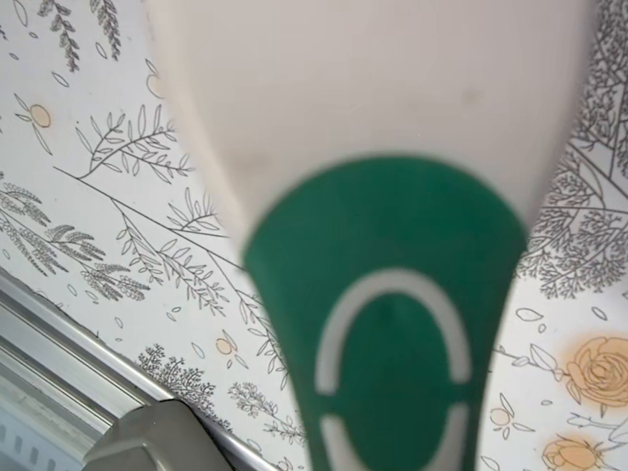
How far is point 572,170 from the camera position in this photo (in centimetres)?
12.8

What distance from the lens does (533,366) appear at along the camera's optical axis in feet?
0.51

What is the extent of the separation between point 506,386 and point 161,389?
0.16 metres

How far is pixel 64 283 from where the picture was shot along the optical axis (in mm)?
239

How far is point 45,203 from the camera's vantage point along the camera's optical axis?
223 mm

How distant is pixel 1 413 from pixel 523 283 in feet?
0.99

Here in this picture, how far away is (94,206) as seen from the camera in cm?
21.2

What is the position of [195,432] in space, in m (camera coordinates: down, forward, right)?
(0.088, 0.238, -0.054)

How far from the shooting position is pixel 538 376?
15.7cm

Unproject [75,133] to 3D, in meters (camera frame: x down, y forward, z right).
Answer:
(-0.035, 0.201, -0.086)

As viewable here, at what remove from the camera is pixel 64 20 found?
18.4 cm

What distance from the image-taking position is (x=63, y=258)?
0.23 meters

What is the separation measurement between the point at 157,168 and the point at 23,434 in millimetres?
205

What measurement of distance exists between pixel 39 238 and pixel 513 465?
22.0 centimetres

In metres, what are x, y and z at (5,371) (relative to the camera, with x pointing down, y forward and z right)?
(0.069, 0.287, -0.160)

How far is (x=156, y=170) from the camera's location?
192 millimetres

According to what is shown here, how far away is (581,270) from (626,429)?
61 mm
